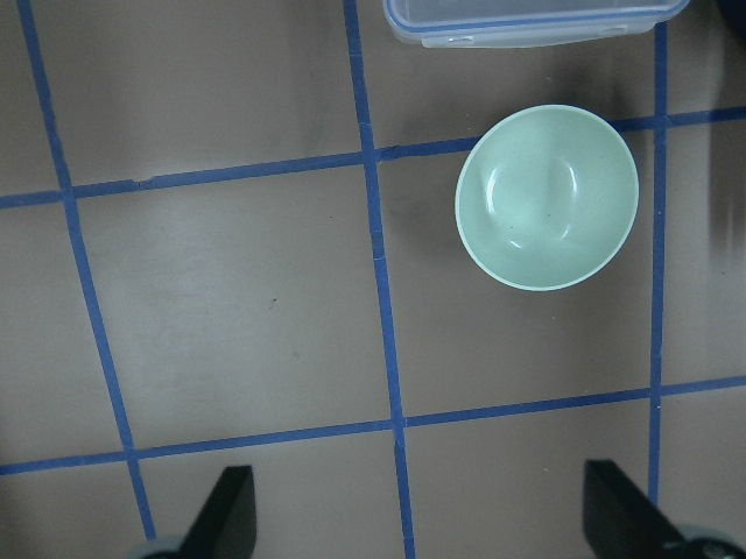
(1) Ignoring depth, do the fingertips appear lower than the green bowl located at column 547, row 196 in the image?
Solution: Yes.
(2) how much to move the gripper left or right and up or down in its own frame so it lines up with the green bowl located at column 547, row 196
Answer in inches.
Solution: Go 5.0 in right and 3.7 in up.
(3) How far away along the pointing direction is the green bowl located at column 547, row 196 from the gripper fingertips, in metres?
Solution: The green bowl located at column 547, row 196: 0.297 m.
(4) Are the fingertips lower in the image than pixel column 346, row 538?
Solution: No.
